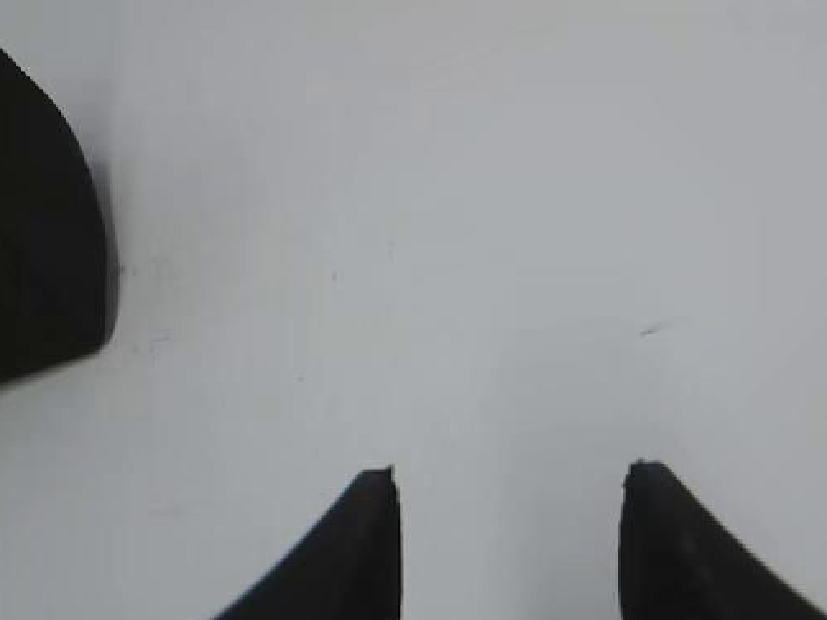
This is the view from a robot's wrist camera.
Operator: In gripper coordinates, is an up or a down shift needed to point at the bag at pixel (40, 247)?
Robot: Down
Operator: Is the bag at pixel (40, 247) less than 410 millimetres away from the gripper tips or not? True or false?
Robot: True
